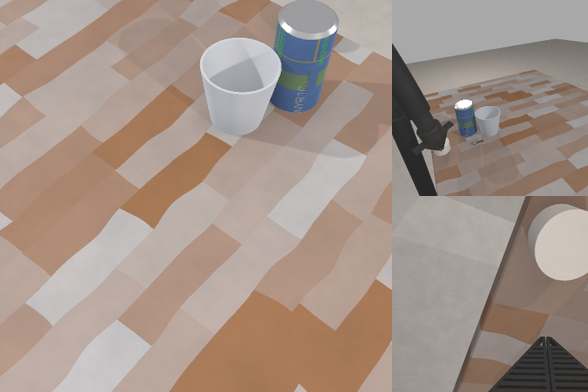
### how far away is the cylinder at (566, 241) from the camera in this shot
Answer in cm. Tell me briefly.
Roughly 12.3 cm.

### What's the distance from my viewpoint to pixel (543, 281) (cm)? Tell me briefly.
17.7 cm from the camera.

### distance from camera to pixel (434, 301) (cm)? Tell me briefly.
Looks like 96.0 cm.

### is pixel (468, 286) more distant from the lens than pixel (564, 266)
True or false?
True.

### Need the closer of pixel (480, 215) and pixel (488, 318) to the camera. Tell me briefly.
That's pixel (488, 318).

### How far apart are the cylinder at (566, 241) and pixel (468, 286) in real space, point to point (cm)? Tell me briefly.
Roughly 80.2 cm in a straight line.

